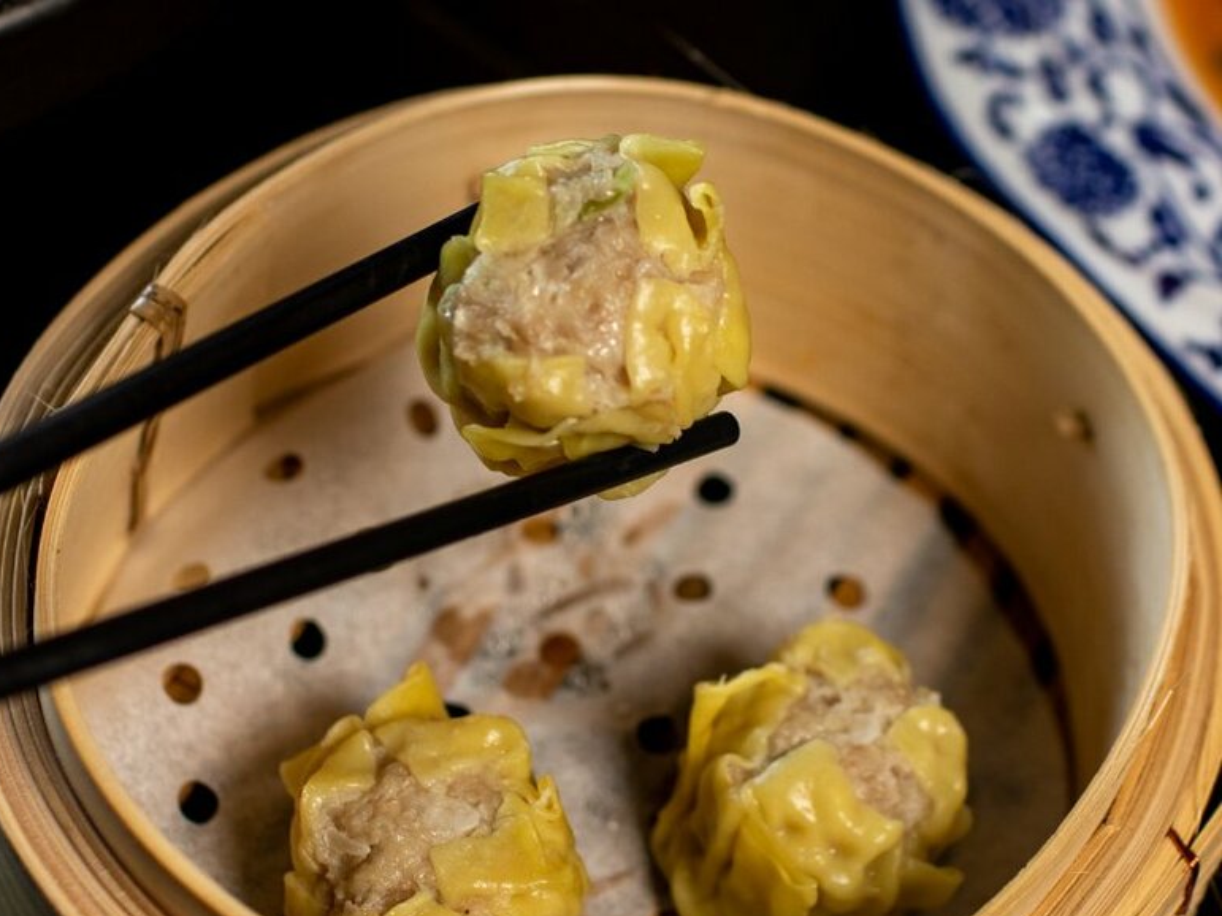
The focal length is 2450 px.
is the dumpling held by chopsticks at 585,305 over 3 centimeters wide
Yes
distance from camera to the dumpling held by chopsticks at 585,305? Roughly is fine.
28 centimeters
